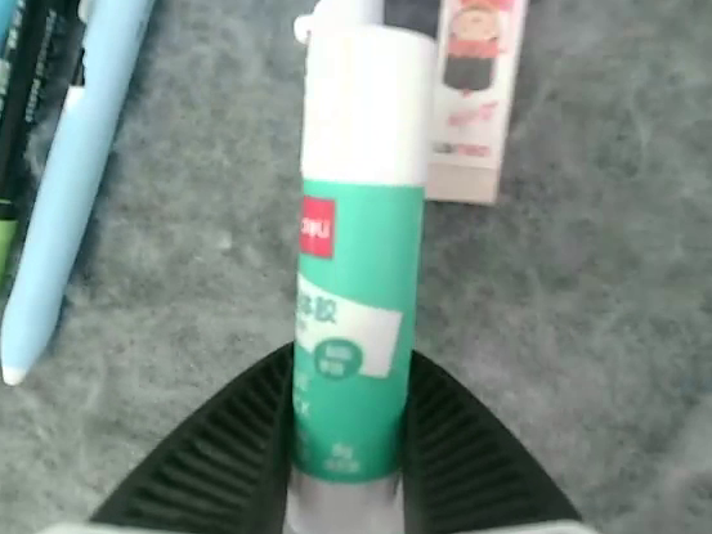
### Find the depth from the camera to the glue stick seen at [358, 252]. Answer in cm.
9.8 cm

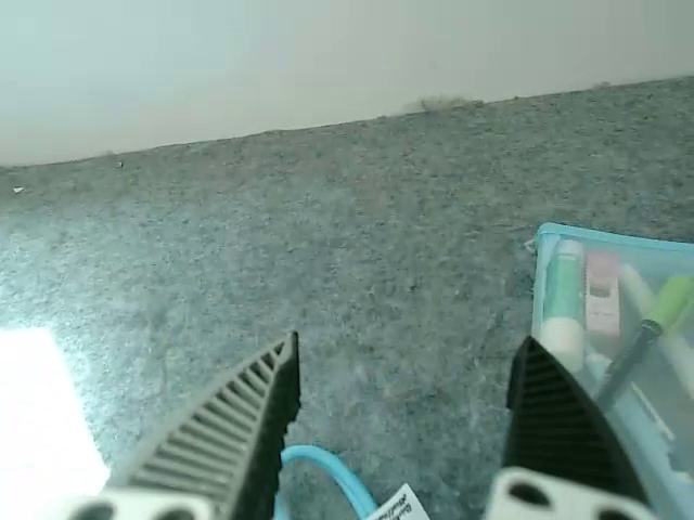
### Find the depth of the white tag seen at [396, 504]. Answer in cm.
21.7 cm

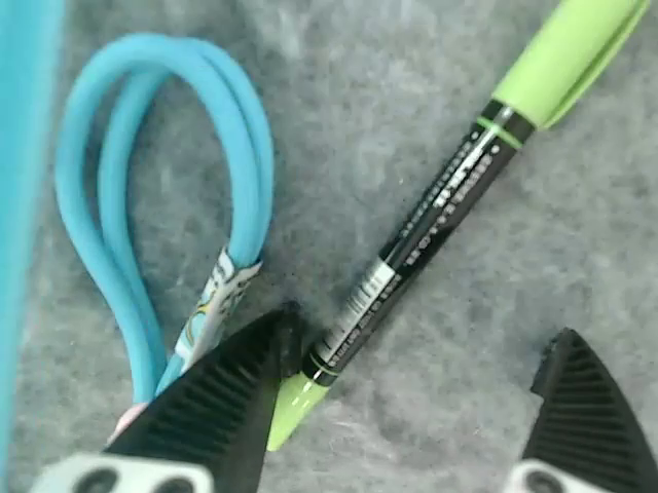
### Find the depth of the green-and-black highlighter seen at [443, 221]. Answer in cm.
10.6 cm

